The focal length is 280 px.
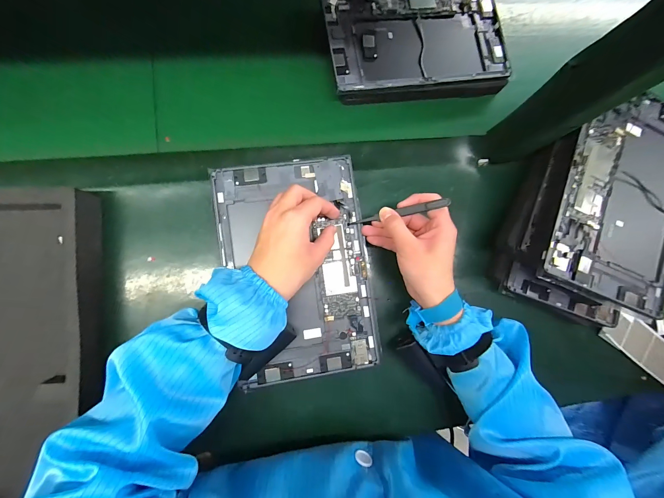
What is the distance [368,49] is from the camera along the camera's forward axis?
378mm

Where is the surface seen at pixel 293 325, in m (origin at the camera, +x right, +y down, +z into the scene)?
(-0.046, 0.090, 0.333)

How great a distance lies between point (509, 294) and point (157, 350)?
395 mm

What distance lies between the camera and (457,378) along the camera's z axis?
31.7cm

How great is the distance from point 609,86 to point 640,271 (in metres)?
0.224

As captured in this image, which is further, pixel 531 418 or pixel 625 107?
pixel 625 107

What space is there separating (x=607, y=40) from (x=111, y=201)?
0.519 meters

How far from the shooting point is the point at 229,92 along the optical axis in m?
0.375

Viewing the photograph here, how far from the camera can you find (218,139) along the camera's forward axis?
36.9cm

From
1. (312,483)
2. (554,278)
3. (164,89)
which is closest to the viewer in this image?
(312,483)

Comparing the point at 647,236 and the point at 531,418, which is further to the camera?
the point at 647,236

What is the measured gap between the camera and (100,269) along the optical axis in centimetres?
32.7

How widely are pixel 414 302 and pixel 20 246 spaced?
446mm

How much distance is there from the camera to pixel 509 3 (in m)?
0.462

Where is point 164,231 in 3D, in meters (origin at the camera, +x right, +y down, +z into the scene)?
(-0.206, -0.022, 0.345)

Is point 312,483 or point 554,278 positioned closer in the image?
point 312,483

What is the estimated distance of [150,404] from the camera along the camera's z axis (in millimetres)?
215

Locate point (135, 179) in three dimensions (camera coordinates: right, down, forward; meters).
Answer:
(-0.239, -0.085, 0.342)

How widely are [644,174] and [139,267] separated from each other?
0.637 meters

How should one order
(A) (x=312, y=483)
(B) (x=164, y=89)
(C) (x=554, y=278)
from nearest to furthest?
(A) (x=312, y=483), (C) (x=554, y=278), (B) (x=164, y=89)

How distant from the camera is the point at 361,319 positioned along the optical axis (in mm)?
339

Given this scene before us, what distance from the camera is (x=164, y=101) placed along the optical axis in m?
0.367

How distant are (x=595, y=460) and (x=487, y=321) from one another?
16.0cm
